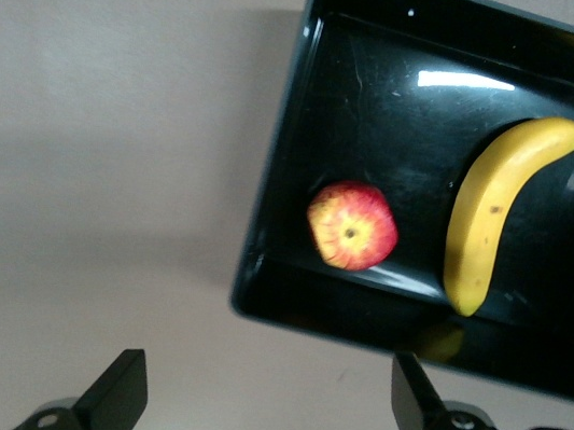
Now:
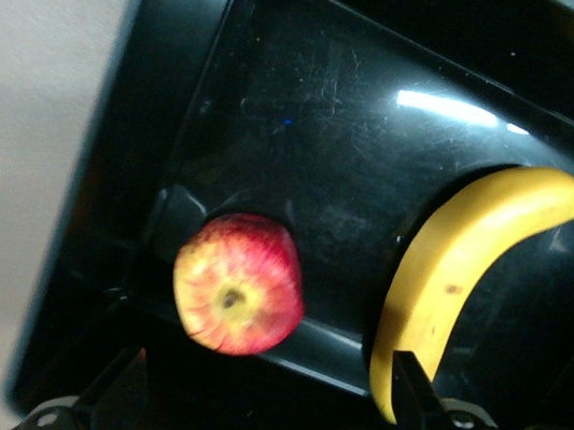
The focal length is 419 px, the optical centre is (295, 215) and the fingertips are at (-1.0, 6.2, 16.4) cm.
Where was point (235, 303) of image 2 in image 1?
[354, 234]
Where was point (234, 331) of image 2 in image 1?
[356, 253]
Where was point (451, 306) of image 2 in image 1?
[496, 222]
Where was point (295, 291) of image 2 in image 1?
[392, 222]
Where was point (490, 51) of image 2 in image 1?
[499, 45]
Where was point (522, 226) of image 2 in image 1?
[538, 160]
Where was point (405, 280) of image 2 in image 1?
[460, 210]
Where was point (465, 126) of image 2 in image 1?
[489, 97]
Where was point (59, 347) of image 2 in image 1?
[246, 278]
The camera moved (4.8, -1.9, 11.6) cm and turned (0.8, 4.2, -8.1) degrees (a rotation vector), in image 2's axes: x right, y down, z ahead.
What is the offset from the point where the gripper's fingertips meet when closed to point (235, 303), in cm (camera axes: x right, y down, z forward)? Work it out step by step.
Match in image 1: (354, 234)
Lens distortion: small
Without the rotation = (354, 234) rotated by (-0.8, -4.2, 8.1) degrees = (319, 246)
Shift in x = 319 − 235 = 84 px
Pixels from centre = 319 − 295 = 24 px
Depth = (focal length × move right − pixels from centre × move ahead) / shift = (419 × 4.8 − 24 × 11.6) / 84 = (2011.2 − 278.4) / 84 = 1732.8 / 84 = 20.6 cm
Right of the camera = (x − centre x) × depth / focal length = (235 − 295) × 20.6 / 419 = -2.9 cm
Down from the camera = (y − centre y) × depth / focal length = (303 − 215) × 20.6 / 419 = 4.3 cm
From the fingertips = (right, down, depth) − fingertips = (-2.9, 4.3, 20.6) − (-1.0, 6.2, 16.4) = (-1.9, -1.9, 4.2) cm
Between the fingers? no
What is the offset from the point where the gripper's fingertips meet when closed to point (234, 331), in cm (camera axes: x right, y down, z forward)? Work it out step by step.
Match in image 1: (356, 253)
Lens distortion: small
Without the rotation = (356, 253) rotated by (-0.8, -4.2, 8.1) degrees = (319, 265)
Shift in x = 319 − 234 = 85 px
Pixels from centre = 319 − 295 = 24 px
Depth = (focal length × move right − pixels from centre × move ahead) / shift = (419 × 4.8 − 24 × 11.6) / 85 = (2011.2 − 278.4) / 85 = 1732.8 / 85 = 20.4 cm
Right of the camera = (x − centre x) × depth / focal length = (234 − 295) × 20.4 / 419 = -3.0 cm
Down from the camera = (y − centre y) × depth / focal length = (331 − 215) × 20.4 / 419 = 5.6 cm
From the fingertips = (right, down, depth) − fingertips = (-3.0, 5.6, 20.4) − (-1.0, 6.2, 16.4) = (-2.0, -0.6, 4.0) cm
Between the fingers? no
